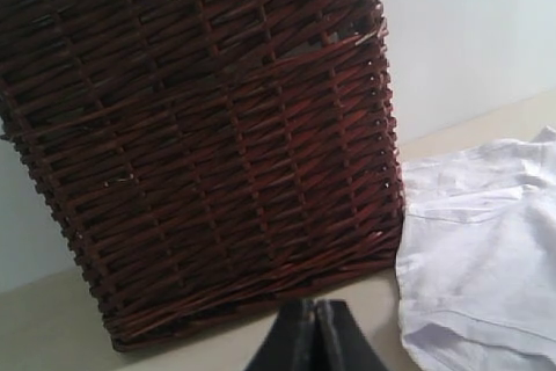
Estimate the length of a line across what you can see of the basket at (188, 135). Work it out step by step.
True size: about 27.4 cm
Edges: (21, 155), (391, 105)
Size in pixels = sqrt((391 - 21)^2 + (155 - 105)^2) = 373 px
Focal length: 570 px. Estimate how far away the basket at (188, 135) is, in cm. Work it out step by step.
Distance from the camera = focal length * true size / size in pixels = 570 * 27.4 / 373 = 41.9 cm
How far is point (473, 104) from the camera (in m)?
0.735
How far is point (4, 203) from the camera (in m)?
0.618
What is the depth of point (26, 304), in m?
0.624
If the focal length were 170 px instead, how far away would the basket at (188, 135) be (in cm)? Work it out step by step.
Distance from the camera = focal length * true size / size in pixels = 170 * 27.4 / 373 = 12.5 cm
